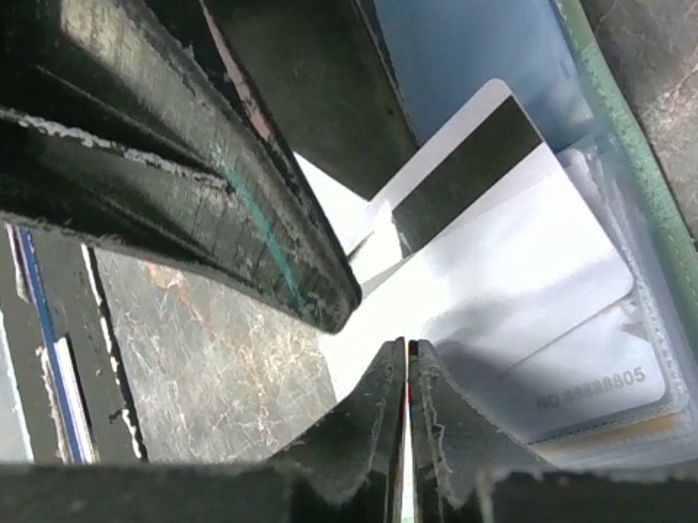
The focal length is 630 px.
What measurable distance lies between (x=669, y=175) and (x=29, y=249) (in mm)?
345

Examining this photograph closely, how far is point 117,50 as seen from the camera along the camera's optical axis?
10.8 cm

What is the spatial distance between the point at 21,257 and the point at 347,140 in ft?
0.944

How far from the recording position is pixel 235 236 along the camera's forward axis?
0.403 ft

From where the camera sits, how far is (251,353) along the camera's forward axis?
234mm

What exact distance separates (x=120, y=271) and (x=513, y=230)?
0.722 ft

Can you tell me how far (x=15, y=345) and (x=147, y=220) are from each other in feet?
1.005

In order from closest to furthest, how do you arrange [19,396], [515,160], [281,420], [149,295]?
[515,160] < [281,420] < [149,295] < [19,396]

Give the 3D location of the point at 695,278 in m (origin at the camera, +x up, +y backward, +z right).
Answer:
(-0.004, -0.125, 0.073)

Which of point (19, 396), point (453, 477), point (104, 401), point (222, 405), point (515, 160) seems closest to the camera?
point (453, 477)

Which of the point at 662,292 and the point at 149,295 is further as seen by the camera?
the point at 149,295

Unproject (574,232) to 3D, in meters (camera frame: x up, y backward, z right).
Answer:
(0.006, -0.125, 0.046)

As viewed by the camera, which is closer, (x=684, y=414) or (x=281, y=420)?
(x=684, y=414)

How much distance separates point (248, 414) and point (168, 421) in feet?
0.192

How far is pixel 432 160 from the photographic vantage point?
0.497 ft

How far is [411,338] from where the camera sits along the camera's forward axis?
15.5cm

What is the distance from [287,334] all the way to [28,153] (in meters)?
0.109

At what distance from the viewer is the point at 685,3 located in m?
0.126

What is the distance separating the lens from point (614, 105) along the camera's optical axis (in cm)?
13.7

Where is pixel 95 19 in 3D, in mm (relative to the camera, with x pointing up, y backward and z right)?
(39, -106, -40)

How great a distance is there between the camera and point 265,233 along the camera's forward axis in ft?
0.392

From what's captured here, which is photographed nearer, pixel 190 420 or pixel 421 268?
pixel 421 268

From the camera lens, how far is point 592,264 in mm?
123
